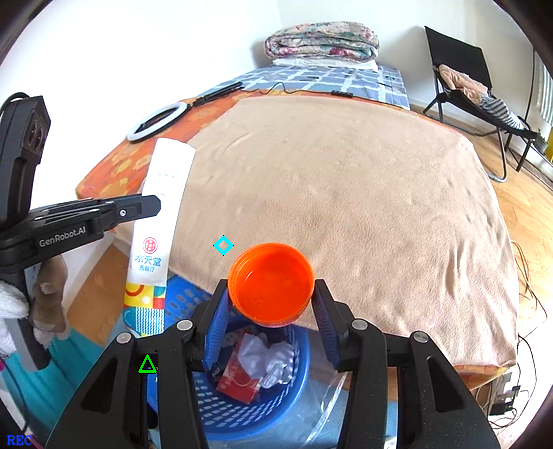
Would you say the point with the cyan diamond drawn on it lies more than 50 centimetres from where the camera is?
no
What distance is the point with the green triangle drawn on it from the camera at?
5.9 centimetres
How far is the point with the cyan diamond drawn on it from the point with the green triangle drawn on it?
18.8 centimetres
